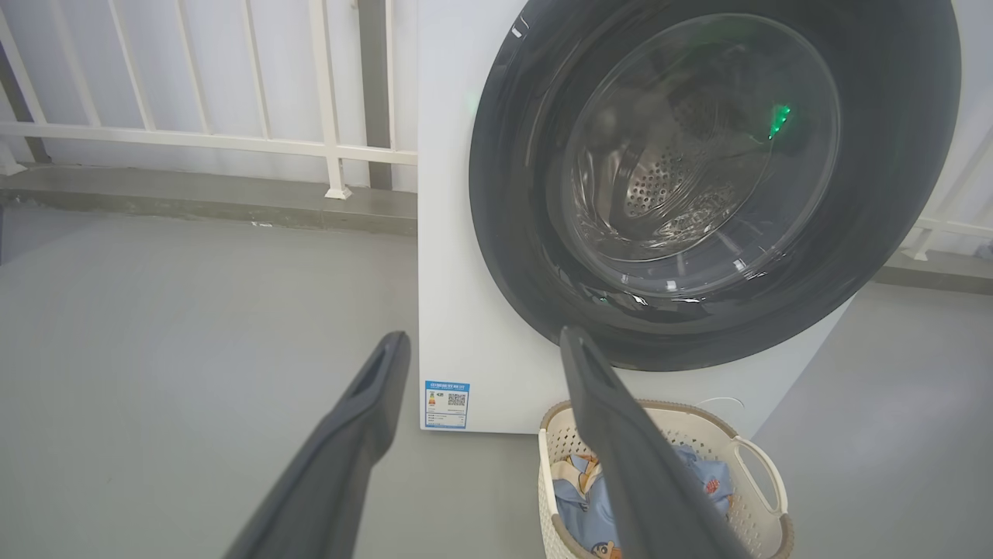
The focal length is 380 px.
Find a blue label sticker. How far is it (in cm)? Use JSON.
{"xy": [446, 394], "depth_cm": 53.6}
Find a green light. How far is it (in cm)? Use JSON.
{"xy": [780, 109], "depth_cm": 38.2}
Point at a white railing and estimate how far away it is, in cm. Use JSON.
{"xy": [332, 150], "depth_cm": 109.9}
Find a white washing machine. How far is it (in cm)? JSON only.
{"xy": [684, 148], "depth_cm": 42.4}
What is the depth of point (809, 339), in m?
0.521
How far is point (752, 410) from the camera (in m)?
0.598
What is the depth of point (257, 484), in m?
0.502
